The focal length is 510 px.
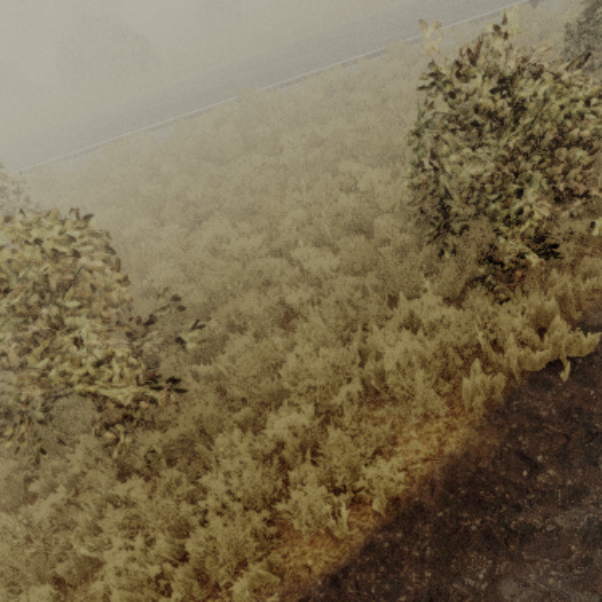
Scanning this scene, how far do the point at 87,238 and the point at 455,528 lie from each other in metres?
4.90

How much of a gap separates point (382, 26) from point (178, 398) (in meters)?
17.9

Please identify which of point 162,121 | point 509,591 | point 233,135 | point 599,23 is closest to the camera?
point 509,591

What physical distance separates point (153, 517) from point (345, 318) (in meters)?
3.16

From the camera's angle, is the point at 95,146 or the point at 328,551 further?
the point at 95,146

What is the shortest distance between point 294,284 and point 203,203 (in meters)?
4.46

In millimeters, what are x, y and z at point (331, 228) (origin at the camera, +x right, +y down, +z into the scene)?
(501, -1060, 8088)

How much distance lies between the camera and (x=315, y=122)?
12.7 m

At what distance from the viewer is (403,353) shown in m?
5.11

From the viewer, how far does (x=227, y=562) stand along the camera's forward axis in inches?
159

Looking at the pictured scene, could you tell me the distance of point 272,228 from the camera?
29.4 ft

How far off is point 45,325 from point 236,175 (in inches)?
287

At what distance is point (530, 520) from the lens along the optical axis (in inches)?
145

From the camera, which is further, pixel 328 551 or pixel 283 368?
pixel 283 368

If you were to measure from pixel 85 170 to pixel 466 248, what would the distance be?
12.7 m

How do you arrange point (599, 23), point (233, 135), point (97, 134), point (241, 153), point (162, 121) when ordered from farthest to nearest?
1. point (97, 134)
2. point (162, 121)
3. point (233, 135)
4. point (241, 153)
5. point (599, 23)

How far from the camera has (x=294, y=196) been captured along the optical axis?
9.41 meters

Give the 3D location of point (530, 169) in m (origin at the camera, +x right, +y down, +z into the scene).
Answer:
(2.25, -1.26, 5.03)

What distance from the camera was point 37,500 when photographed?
5.45 metres

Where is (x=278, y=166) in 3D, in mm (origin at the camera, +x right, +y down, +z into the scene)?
(-428, -2846, 11770)

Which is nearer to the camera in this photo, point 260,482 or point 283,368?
point 260,482

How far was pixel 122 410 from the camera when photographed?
5732mm
